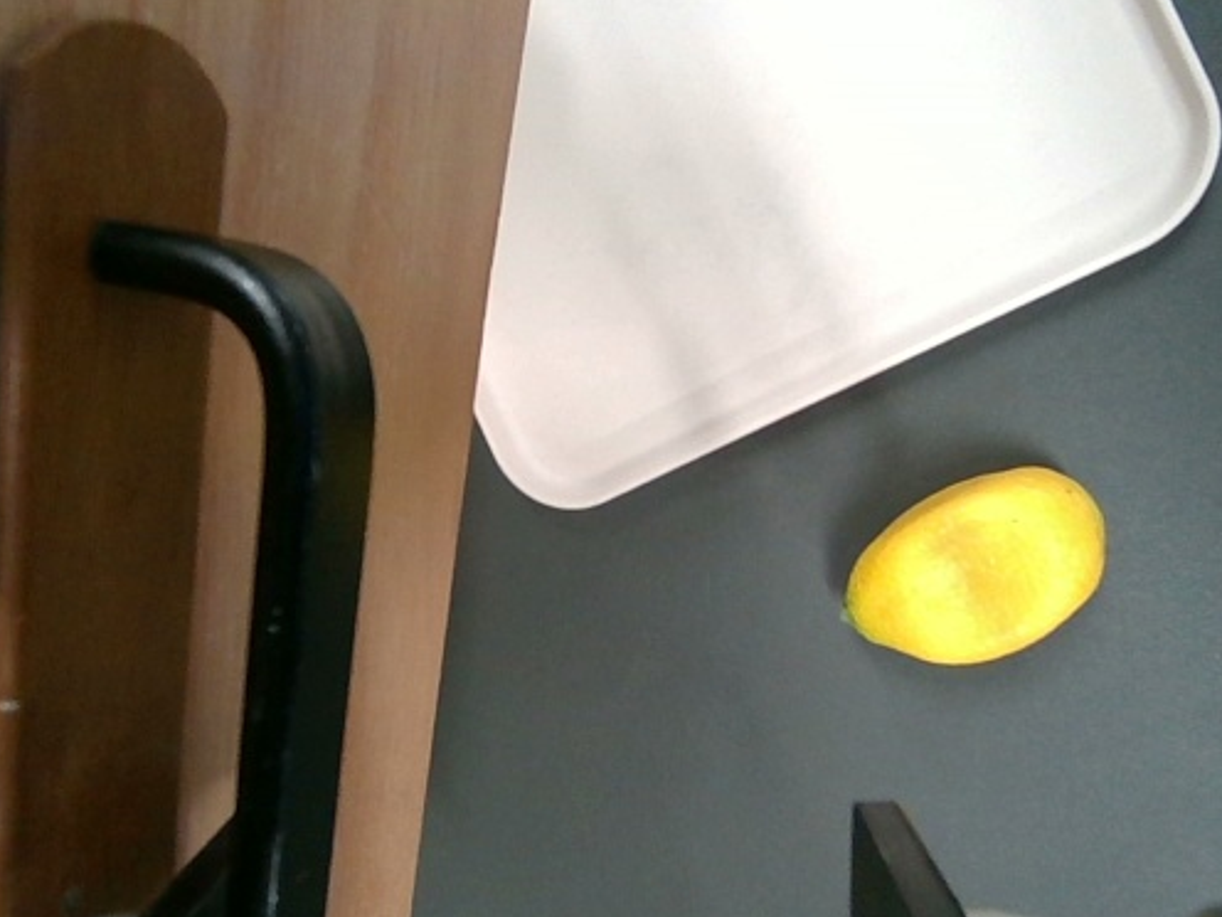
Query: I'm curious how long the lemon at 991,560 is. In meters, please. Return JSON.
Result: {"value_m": 0.083}
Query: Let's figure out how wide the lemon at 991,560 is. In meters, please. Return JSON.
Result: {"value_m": 0.054}
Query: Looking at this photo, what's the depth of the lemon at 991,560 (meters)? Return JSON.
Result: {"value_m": 0.294}
